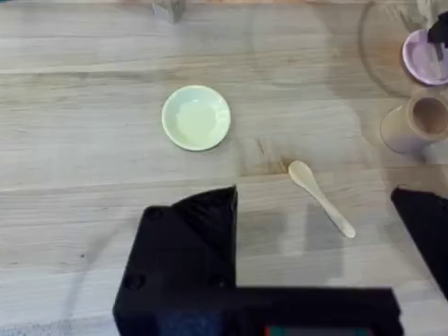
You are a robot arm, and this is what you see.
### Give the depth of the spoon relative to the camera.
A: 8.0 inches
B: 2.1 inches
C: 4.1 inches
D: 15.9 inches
D

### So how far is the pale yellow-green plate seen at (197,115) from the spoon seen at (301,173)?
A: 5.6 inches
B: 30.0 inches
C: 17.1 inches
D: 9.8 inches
A

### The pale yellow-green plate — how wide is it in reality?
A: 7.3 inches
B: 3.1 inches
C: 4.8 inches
B

